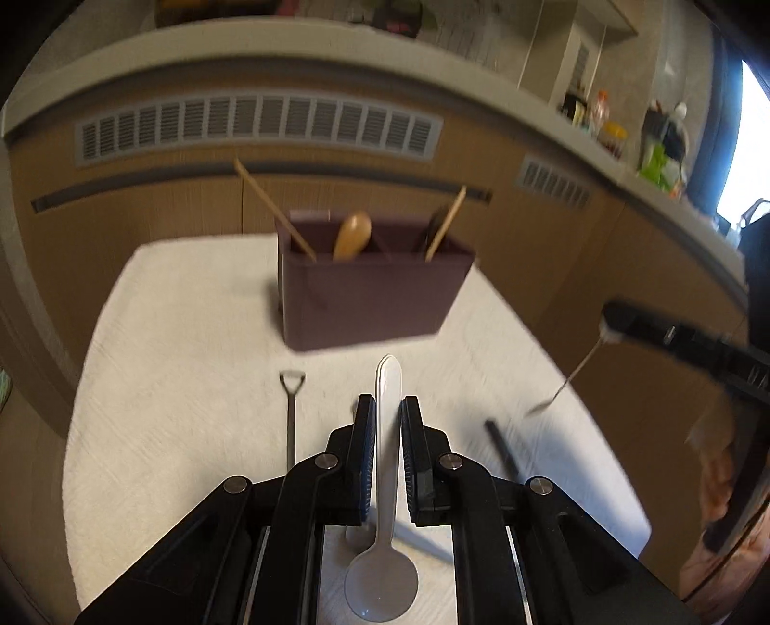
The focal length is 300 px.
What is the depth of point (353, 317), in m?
0.266
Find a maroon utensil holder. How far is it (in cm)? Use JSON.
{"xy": [386, 293], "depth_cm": 25.9}
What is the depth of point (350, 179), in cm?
41.5
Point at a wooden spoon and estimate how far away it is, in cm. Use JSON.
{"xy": [354, 235], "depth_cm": 27.2}
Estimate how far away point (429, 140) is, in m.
0.398
